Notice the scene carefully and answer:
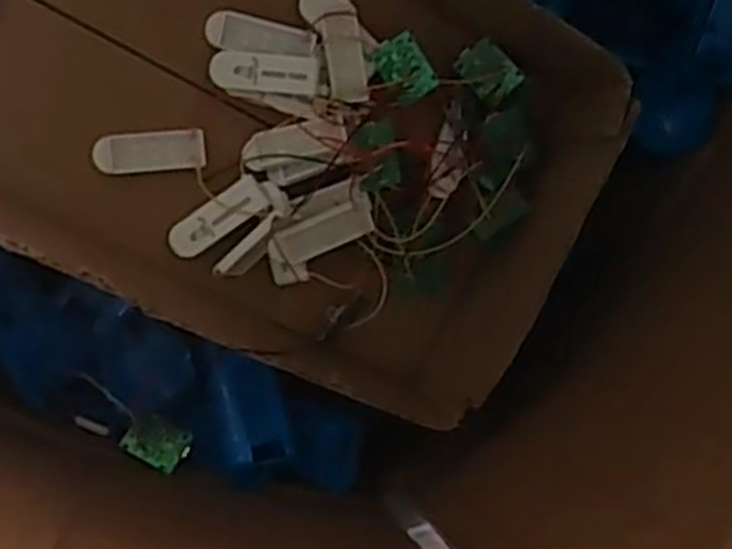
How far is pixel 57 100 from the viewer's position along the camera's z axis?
0.491 metres

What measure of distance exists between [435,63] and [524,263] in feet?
0.409

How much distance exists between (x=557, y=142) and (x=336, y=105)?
12.4 cm

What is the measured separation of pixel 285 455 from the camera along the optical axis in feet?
1.709

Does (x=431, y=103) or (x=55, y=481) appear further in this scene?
(x=431, y=103)

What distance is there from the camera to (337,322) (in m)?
0.530

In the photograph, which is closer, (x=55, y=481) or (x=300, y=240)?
(x=55, y=481)

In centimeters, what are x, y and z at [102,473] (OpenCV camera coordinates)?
(-13.2, 10.0, 46.9)

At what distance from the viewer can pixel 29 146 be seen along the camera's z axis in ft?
1.604

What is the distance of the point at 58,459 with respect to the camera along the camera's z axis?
463 mm

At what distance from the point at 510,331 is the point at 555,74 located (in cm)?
14.4

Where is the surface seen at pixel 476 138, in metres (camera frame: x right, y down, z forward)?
(0.062, -0.076, 0.528)

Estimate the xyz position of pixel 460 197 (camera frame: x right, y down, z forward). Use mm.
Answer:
(54, -44, 541)

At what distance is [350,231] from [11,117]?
0.188 m

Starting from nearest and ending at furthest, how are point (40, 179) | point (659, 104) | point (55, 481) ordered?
point (55, 481) < point (40, 179) < point (659, 104)

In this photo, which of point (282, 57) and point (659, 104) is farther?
point (659, 104)

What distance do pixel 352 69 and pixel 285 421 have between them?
0.199 metres

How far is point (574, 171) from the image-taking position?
1.712ft

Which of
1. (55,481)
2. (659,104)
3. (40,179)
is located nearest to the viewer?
(55,481)

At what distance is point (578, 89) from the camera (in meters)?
0.521

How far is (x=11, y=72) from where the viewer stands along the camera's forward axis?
480 mm

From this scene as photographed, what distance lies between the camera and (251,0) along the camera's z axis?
1.680 feet

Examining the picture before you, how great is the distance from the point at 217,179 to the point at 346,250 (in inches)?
3.19
